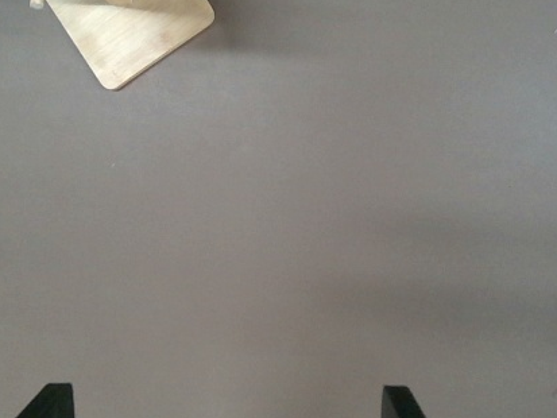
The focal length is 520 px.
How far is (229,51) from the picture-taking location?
0.623m

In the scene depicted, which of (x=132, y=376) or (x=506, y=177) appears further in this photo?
(x=132, y=376)

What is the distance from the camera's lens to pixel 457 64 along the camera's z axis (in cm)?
61.7

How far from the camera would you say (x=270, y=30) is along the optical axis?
2.028ft

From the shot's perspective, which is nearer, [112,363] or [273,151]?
[273,151]

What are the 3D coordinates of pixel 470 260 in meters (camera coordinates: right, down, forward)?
(0.234, 0.064, 0.646)

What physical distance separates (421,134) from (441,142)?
0.026 m

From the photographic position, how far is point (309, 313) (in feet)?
2.167

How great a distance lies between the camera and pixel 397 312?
657 millimetres

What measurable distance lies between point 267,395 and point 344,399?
0.326 feet

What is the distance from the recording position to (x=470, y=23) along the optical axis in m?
0.611

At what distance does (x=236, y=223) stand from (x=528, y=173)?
354 millimetres

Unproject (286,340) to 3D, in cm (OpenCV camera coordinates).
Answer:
(1.0, 16.8, 66.6)

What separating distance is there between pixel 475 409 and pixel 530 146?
0.336 meters

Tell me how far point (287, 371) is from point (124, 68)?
0.429m

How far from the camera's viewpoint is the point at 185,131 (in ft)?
2.089

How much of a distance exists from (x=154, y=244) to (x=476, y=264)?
0.400 m

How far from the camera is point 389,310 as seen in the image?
65.7 cm

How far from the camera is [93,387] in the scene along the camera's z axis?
26.91 inches

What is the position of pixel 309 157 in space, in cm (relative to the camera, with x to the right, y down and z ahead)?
(3.7, -6.2, 63.6)
